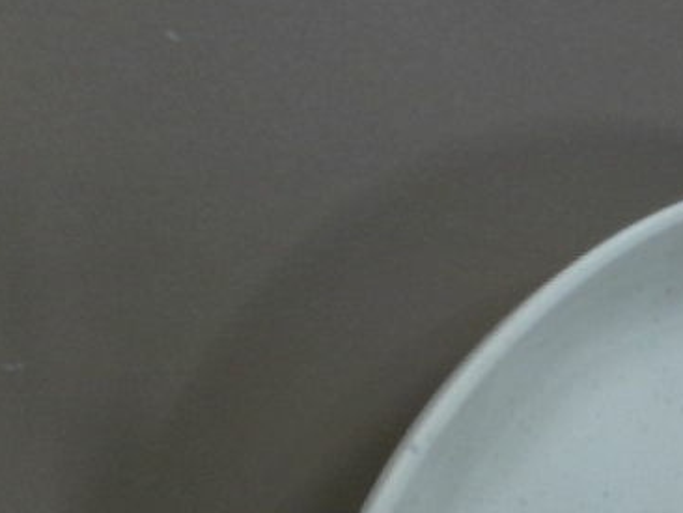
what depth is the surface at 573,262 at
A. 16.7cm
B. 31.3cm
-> A
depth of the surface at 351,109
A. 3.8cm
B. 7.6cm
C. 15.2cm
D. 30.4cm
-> C
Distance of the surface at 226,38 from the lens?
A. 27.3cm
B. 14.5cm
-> B
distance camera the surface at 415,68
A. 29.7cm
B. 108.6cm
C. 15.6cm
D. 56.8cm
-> C
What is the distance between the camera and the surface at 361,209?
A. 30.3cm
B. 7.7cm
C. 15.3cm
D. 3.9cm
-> C
